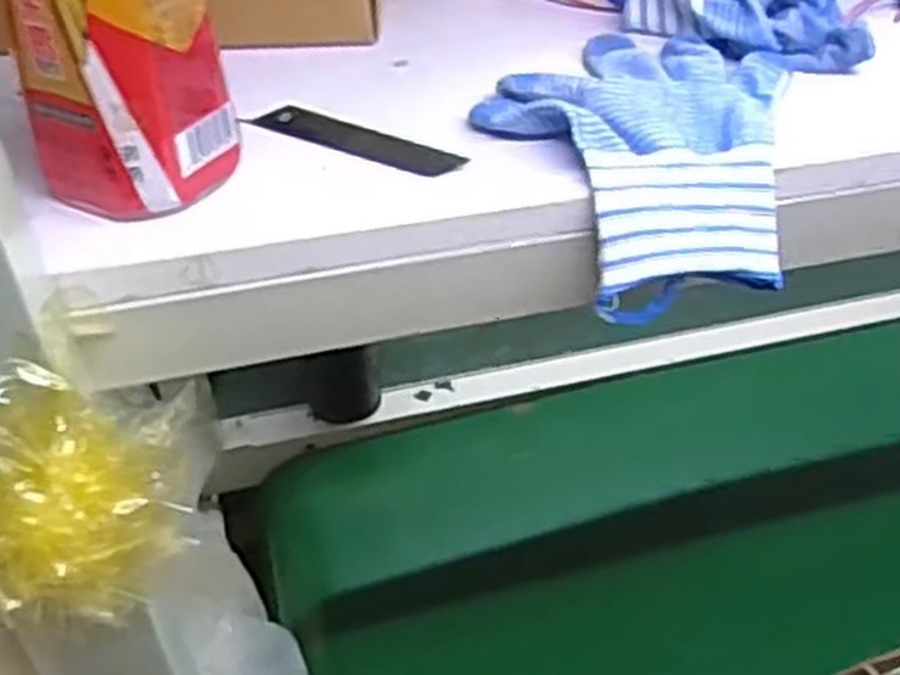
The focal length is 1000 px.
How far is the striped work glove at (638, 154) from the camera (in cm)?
44.8
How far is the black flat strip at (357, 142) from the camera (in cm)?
42.8
